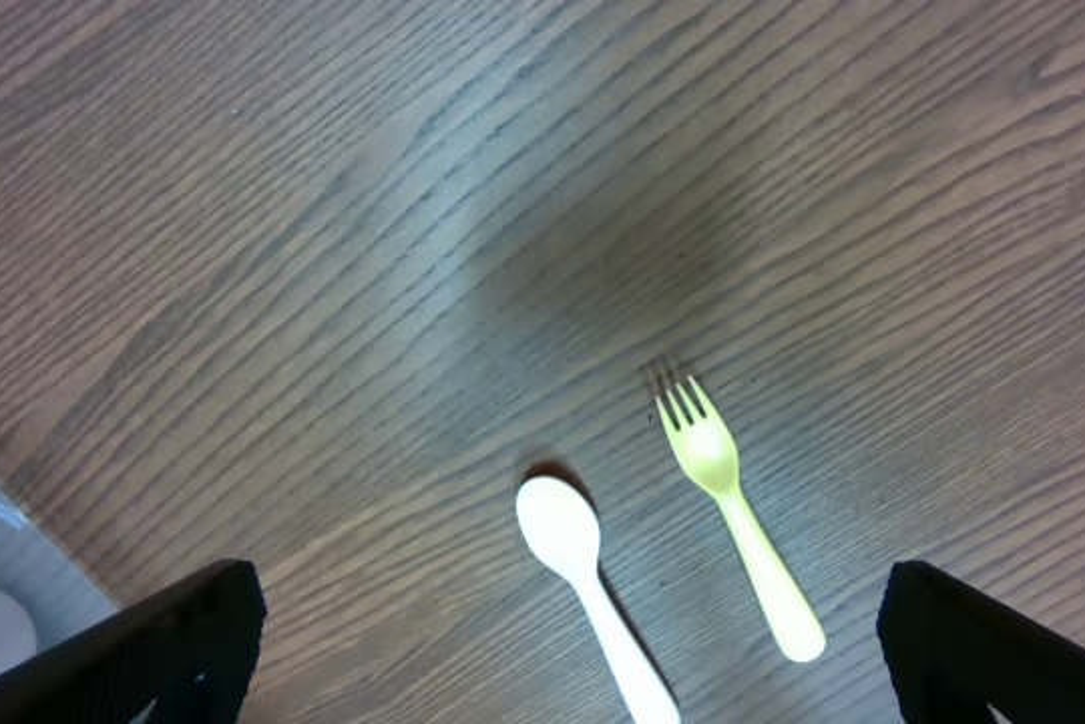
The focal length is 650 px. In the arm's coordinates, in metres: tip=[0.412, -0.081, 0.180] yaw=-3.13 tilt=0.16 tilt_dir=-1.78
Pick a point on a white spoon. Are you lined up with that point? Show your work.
White spoon: pixel (563, 527)
Where the gripper would land: (548, 322)
Gap right in the image: about 0.007 m
Gap up in the image: about -0.092 m
Image right, in the arm's axes = (cos(yaw), sin(yaw)) = (cos(-3.13), sin(-3.13)) = (-1.000, -0.012)
Image up, in the arm's axes = (-sin(yaw), cos(yaw)) = (0.012, -1.000)
Move = gap right * image right + gap up * image up = 0.007 * (-1.000, -0.012) + (-0.092) * (0.012, -1.000) = (-0.008, 0.092) m
New position = tip + move = (0.412, -0.081) + (-0.008, 0.092) = (0.404, 0.011) m
Distance to move = sqrt((-0.008)^2 + 0.092^2) = 0.092 m
Lined up (within 0.02 m)? 0.092 >= 0.02, so no
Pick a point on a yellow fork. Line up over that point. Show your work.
Yellow fork: pixel (728, 511)
Where the gripper would land: (548, 322)
Gap right in the image: about 0.081 m
Gap up in the image: about -0.084 m
Image right, in the arm's axes = (cos(yaw), sin(yaw)) = (cos(-3.13), sin(-3.13)) = (-1.000, -0.012)
Image up, in the arm's axes = (-sin(yaw), cos(yaw)) = (0.012, -1.000)
Move = gap right * image right + gap up * image up = 0.081 * (-1.000, -0.012) + (-0.084) * (0.012, -1.000) = (-0.082, 0.083) m
New position = tip + move = (0.412, -0.081) + (-0.082, 0.083) = (0.330, 0.002) m
Distance to move = sqrt((-0.082)^2 + 0.083^2) = 0.117 m
Already lined up (within 0.02 m)? 0.117 >= 0.02, so no
